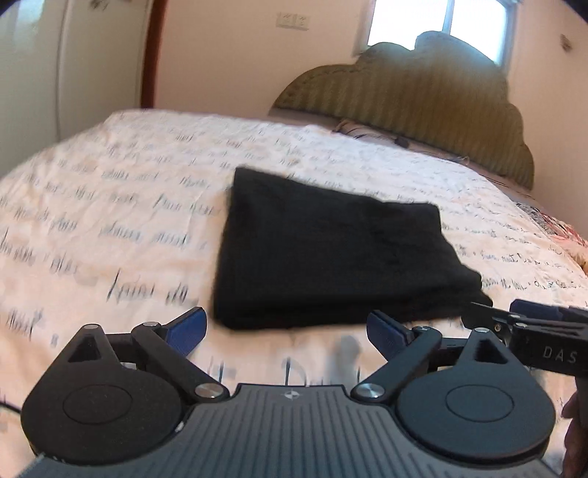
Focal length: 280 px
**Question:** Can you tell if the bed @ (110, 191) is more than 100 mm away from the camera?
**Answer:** Yes.

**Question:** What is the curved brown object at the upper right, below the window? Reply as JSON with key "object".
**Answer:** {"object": "headboard"}

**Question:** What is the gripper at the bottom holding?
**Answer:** The gripper at the bottom isn't holding anything.

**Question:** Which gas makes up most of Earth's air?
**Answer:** Nitrogen

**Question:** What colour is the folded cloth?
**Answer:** The folded cloth is black.

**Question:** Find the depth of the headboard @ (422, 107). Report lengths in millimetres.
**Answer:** 1363 mm.

